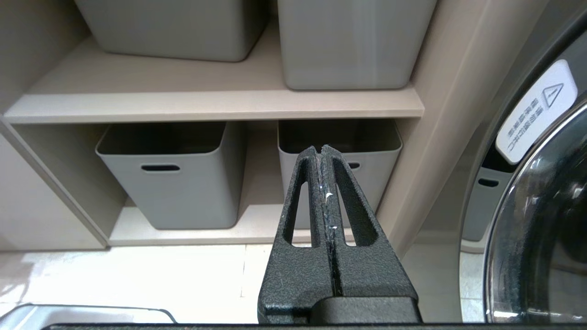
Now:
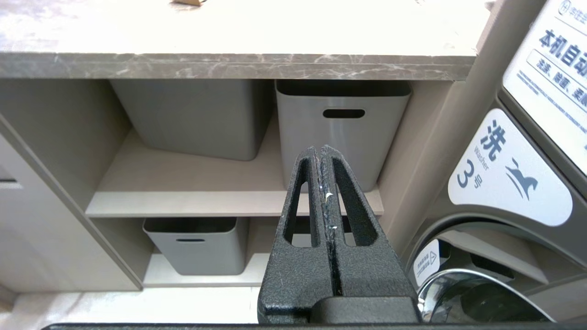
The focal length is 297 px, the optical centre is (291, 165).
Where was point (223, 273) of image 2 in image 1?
[211, 226]
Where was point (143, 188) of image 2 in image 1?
[92, 90]
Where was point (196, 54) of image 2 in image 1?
out of view
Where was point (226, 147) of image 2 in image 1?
[206, 38]
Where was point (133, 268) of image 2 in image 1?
[93, 216]
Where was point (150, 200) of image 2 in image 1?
[99, 102]
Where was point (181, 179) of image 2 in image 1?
[146, 81]
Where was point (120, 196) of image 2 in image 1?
[59, 98]
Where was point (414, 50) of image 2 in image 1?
out of view
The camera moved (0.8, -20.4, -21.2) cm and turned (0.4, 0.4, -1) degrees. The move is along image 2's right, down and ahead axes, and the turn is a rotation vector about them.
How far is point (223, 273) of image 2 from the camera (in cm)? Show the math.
In image 1: (211, 226)
Lens distortion: small
With the camera's turn undone = (211, 226) rotated by (-0.4, -0.4, 1) degrees = (208, 227)
Disparity in y = 227 - 273 = -46 px
Pixels from centre = 227 - 165 = 62 px
Depth = (focal length * move down - pixels from centre * move ahead) / disparity = (297 * (-20.4) - 62 * (-21.2)) / (-46) = (-6058.8 - (-1314.4)) / (-46) = -4744.4 / (-46) = 103.1 cm
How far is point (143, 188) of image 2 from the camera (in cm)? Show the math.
In image 1: (92, 90)
Lens distortion: small
With the camera's turn undone = (92, 90) rotated by (-0.4, -0.4, 1) degrees = (91, 88)
Disparity in y = 88 - 188 = -100 px
Pixels from centre = 88 - 165 = -77 px
Depth = (focal length * move down - pixels from centre * move ahead) / disparity = (297 * (-20.4) - (-77) * (-21.2)) / (-100) = (-6058.8 - 1632.4) / (-100) = -7691.2 / (-100) = 76.9 cm
